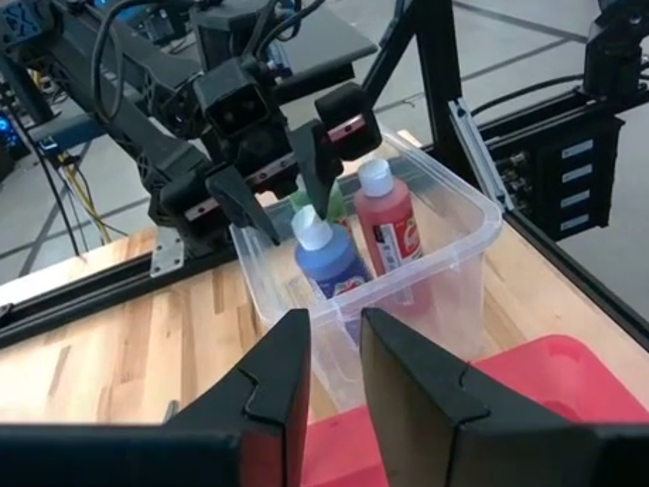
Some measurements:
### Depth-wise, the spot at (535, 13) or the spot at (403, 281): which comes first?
the spot at (403, 281)

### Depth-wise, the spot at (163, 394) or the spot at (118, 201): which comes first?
the spot at (163, 394)

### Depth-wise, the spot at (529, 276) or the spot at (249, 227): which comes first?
the spot at (249, 227)

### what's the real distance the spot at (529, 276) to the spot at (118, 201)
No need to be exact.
around 292 cm

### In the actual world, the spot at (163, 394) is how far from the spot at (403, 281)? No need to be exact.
around 32 cm

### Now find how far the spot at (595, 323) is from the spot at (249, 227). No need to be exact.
around 31 cm

